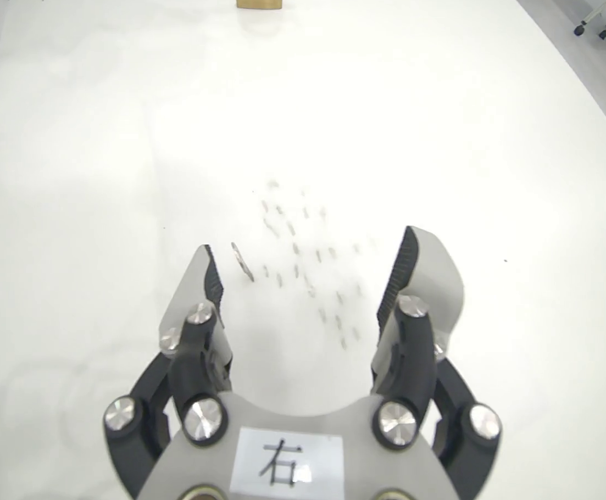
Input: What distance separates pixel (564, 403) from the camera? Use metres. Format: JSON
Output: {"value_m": 0.167}
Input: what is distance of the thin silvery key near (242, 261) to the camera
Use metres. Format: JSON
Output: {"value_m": 0.165}
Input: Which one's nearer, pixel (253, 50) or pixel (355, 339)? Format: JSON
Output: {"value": "pixel (355, 339)"}
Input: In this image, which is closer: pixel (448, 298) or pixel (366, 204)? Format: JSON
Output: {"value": "pixel (448, 298)"}
